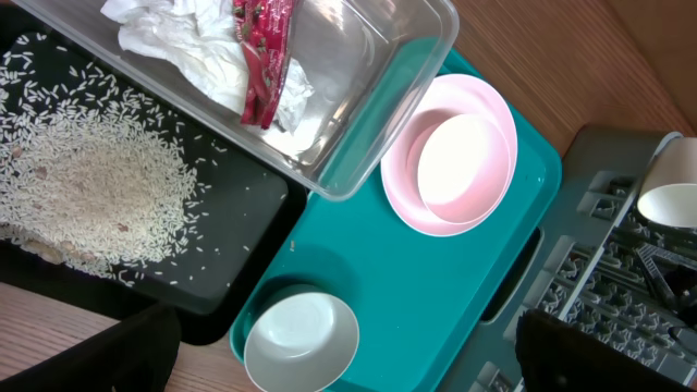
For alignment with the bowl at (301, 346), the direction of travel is left.
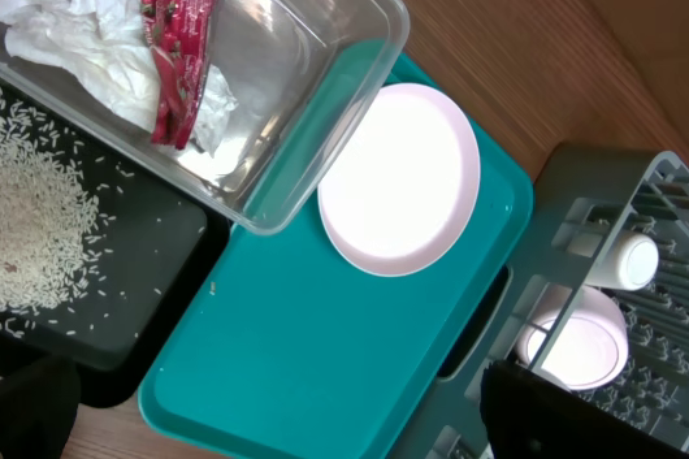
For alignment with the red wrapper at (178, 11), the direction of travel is left.
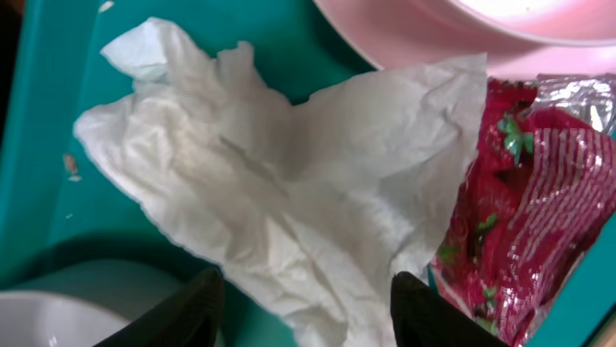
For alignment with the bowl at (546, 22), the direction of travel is right.
